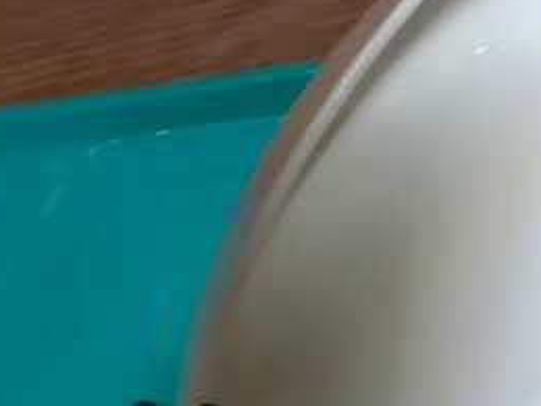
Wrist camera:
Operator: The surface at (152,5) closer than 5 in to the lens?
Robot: No
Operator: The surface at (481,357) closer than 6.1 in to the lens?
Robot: Yes
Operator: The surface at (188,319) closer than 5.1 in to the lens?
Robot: No
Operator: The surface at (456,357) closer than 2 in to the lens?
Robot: No
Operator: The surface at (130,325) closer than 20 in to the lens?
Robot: Yes
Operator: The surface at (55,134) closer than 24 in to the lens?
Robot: Yes
